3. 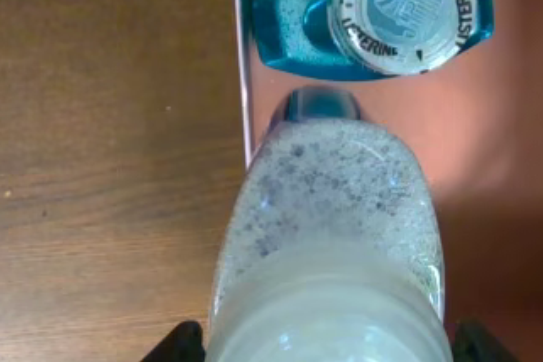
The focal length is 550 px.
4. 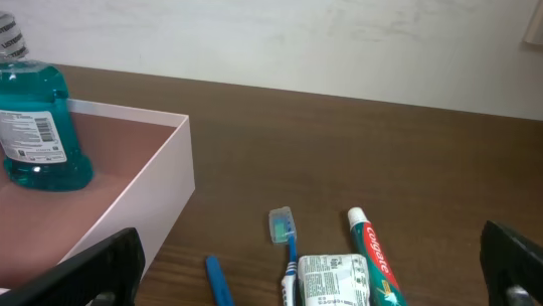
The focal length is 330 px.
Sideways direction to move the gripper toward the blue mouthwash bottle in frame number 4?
Left.
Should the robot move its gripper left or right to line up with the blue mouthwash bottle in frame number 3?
Right.
